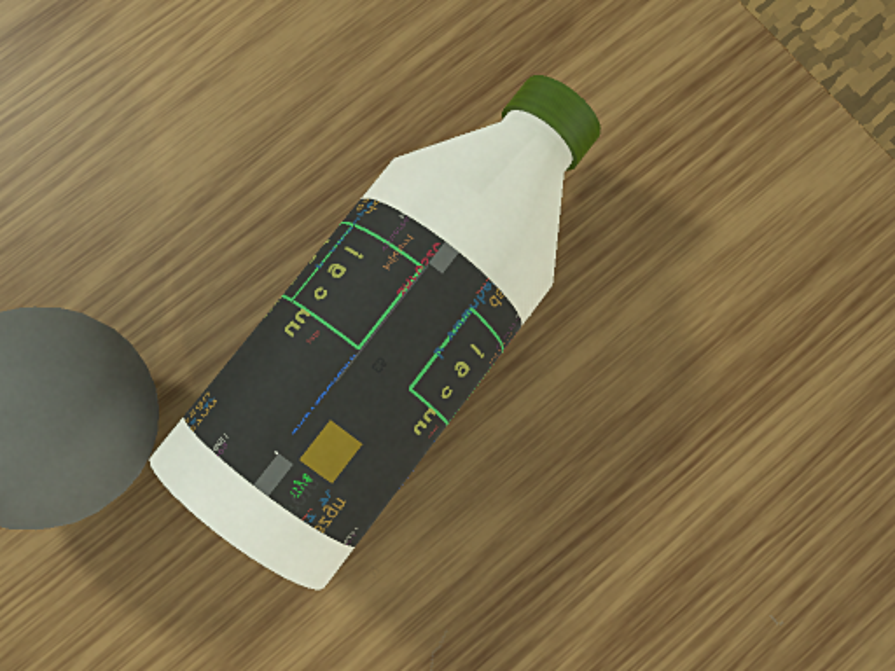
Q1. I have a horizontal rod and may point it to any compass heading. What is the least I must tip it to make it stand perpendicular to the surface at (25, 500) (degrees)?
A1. 39

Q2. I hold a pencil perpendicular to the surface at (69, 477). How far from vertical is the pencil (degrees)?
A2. 52

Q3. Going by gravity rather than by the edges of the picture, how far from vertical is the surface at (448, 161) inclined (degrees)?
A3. 51

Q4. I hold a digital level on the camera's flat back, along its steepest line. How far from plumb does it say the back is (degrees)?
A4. 80

